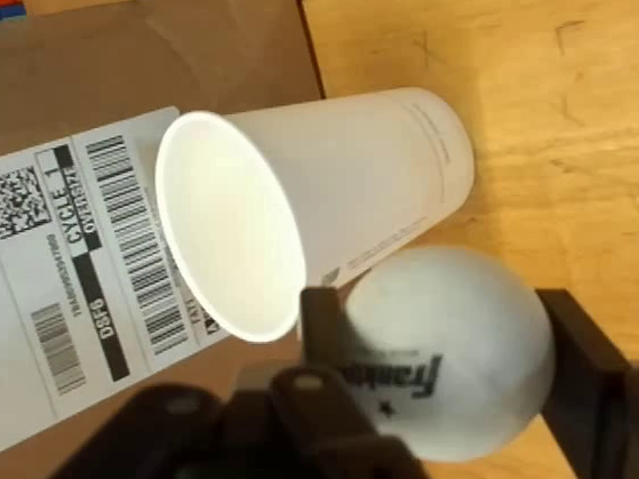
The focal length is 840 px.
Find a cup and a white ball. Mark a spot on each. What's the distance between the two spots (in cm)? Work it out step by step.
Cup: at (300, 185), depth: about 27.6 cm
White ball: at (447, 372), depth: about 13.9 cm
Gap in the image plane: about 4.4 cm
Depth gap = 27.6 - 13.9 = 13.7 cm
Total distance = sqrt(gap in the image plane^2 + depth gap^2) = sqrt(4.4^2 + 13.7^2) = 14.4 cm
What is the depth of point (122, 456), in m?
0.106
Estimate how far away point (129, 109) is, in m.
0.338
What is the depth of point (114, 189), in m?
0.333
